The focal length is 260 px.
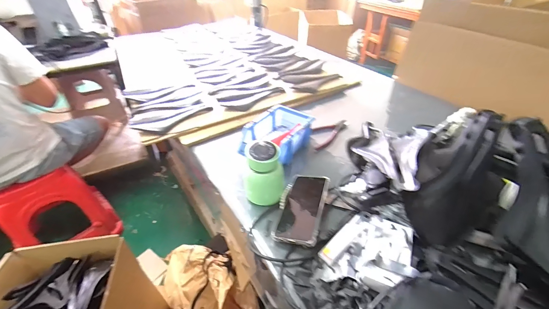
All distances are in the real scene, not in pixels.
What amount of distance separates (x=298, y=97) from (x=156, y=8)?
164.9 centimetres

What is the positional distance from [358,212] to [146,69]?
1.007 meters

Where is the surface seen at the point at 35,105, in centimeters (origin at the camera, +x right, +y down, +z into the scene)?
(-103.3, -21.2, 112.2)

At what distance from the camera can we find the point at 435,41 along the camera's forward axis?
3.205ft

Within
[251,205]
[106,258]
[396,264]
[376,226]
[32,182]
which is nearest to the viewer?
[396,264]

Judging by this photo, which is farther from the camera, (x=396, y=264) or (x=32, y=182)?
(x=32, y=182)

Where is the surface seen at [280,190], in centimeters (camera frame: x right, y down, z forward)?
(1.3, 7.6, 54.9)

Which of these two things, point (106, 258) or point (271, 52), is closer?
point (106, 258)

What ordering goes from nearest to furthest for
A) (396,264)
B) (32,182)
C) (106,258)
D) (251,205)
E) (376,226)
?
1. (396,264)
2. (376,226)
3. (251,205)
4. (106,258)
5. (32,182)

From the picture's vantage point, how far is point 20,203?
1113 millimetres

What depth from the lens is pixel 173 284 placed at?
1126 millimetres

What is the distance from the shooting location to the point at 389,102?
107.5 centimetres

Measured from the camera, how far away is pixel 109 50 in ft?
5.156

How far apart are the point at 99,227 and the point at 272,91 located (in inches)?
47.93

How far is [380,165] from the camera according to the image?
1.715ft

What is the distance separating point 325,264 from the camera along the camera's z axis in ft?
1.452

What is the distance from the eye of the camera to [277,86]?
92.0 centimetres

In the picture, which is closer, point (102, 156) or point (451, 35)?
point (451, 35)

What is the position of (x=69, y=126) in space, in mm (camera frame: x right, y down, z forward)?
(-1054, -146, 1332)

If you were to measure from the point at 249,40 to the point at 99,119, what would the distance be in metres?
0.973

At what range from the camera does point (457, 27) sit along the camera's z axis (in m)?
0.911

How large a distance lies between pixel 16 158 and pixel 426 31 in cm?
166.3

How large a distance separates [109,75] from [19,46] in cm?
104.5
